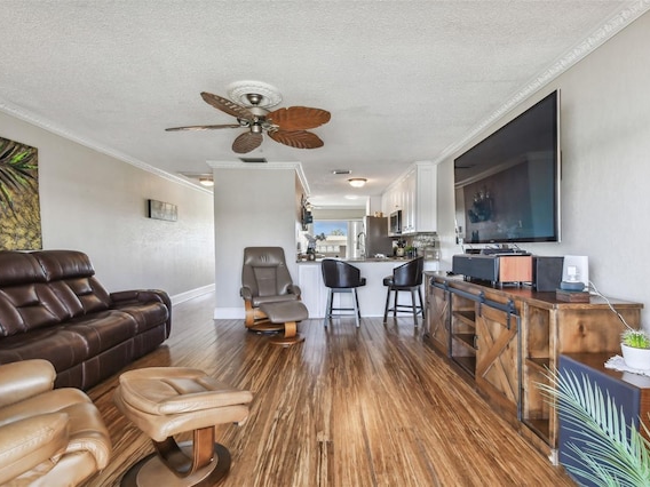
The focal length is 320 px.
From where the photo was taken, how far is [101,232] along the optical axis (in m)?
4.37

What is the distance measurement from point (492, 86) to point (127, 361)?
13.3ft

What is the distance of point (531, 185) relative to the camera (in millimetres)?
2160

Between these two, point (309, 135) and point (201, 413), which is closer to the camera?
point (201, 413)

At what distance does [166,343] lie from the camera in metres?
3.83

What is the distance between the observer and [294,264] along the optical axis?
508cm

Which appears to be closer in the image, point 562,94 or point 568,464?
point 568,464

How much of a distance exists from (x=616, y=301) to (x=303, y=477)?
1887 mm

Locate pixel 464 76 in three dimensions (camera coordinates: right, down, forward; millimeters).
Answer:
(1084, -1303, 2461)

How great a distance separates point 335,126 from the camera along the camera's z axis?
351 centimetres

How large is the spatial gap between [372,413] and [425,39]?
247cm

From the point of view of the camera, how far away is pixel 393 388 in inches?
99.2

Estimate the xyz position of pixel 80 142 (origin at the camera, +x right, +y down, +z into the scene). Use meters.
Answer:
(-2.96, -1.23, 3.98)

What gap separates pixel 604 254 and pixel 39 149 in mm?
5047

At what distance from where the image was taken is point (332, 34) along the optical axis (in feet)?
6.51

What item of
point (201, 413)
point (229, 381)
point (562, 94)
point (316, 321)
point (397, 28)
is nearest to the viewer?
point (201, 413)

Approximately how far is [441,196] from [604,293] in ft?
9.83

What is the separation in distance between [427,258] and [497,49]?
10.7 ft

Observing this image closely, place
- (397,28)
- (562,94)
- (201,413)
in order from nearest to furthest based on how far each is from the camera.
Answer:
(201,413)
(397,28)
(562,94)

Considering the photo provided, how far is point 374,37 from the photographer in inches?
79.0

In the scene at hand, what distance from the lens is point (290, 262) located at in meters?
5.09

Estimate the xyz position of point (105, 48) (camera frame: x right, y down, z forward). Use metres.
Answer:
(-1.44, -1.29, 2.16)

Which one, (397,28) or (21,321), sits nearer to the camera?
(397,28)
